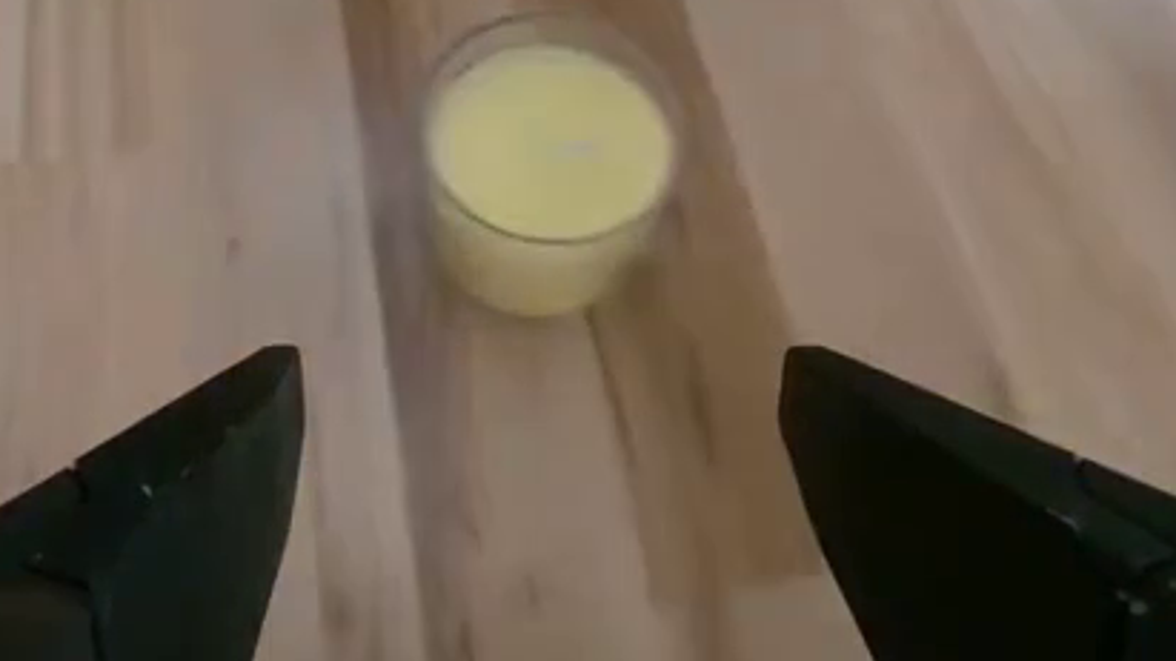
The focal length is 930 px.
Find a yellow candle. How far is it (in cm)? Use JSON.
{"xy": [553, 147], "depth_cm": 17.4}
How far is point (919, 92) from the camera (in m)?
0.231
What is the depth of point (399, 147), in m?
0.220
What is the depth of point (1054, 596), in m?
0.065
